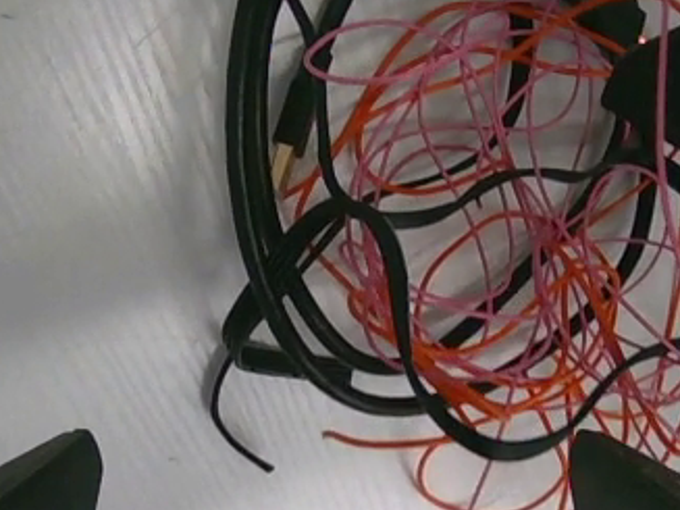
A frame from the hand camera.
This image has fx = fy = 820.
Question: From the camera's viewpoint, is the surface at [587, 263] closer in than the surface at [152, 440]? (Y/N)
Answer: N

Question: From the camera's viewpoint, is the surface at [65, 419] closer in than the surface at [666, 502]? (Y/N)
Answer: N

Question: Compute the depth of the surface at [46, 392] in camera coordinates. Report lengths in cm. No need to be exact. Digits only.
Answer: 21

Question: Need depth of the surface at [198, 153] from the camera. Report lengths in cm. No need to be exact. Digits only.
Answer: 22

Question: What distance is there between the surface at [198, 153] and the surface at [666, 502] (cm)? No need to be exact. Digits only.
Answer: 15

Question: Depth of the surface at [277, 384] from the viewer (cm)? No need to be exact. Digits only.
Answer: 24

